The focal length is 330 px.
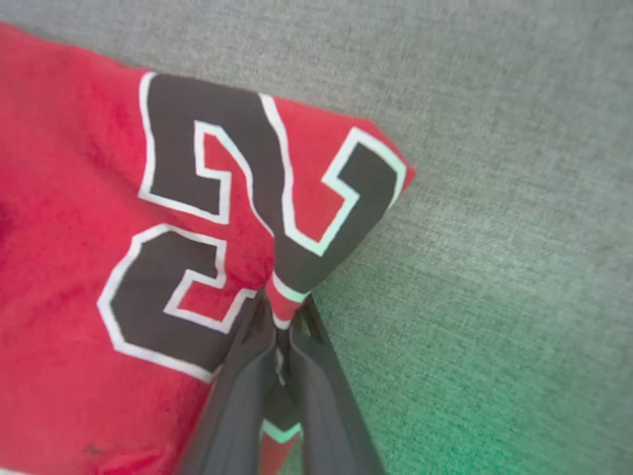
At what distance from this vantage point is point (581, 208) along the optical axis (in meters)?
0.09

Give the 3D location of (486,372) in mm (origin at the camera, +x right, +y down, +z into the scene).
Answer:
(43, 34, 87)

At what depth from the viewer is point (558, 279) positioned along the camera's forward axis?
8.6cm

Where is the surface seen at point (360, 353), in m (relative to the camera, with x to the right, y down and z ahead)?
(0.012, 0.032, 0.091)

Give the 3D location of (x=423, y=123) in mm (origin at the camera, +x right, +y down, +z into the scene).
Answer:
(29, -31, 92)

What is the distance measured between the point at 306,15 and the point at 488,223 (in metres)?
0.08

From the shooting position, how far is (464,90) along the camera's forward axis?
0.299 feet

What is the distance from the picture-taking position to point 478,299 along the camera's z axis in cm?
8.8

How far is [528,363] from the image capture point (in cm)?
8.6

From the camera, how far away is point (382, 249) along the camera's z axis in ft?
0.30

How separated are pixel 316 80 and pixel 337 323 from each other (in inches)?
2.79

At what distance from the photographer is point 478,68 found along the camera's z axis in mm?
91

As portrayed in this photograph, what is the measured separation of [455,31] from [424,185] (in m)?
0.04

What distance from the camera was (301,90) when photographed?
0.316 ft

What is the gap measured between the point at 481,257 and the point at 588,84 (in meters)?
0.05

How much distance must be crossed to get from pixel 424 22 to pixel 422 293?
0.08 m

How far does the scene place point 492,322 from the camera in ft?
0.29

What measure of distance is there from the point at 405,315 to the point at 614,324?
0.05 m
